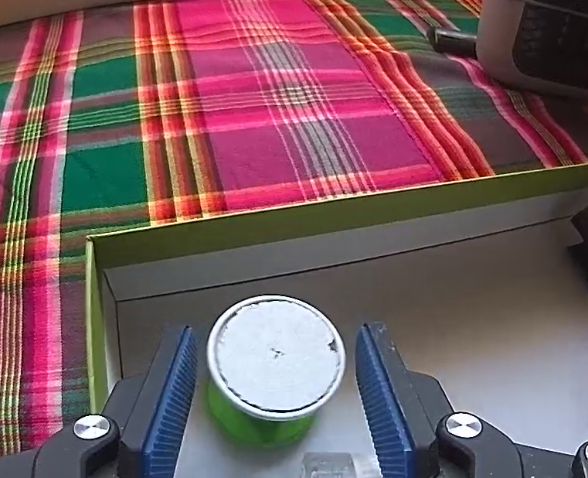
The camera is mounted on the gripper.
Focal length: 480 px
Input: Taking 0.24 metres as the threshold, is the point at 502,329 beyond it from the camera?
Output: no
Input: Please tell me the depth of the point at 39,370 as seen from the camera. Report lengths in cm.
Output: 13.4 centimetres
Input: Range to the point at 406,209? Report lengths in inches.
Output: 6.1 inches
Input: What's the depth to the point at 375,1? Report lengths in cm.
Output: 33.0 centimetres
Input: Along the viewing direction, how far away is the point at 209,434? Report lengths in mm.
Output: 128 millimetres
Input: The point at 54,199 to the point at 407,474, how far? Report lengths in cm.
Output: 16.6 centimetres
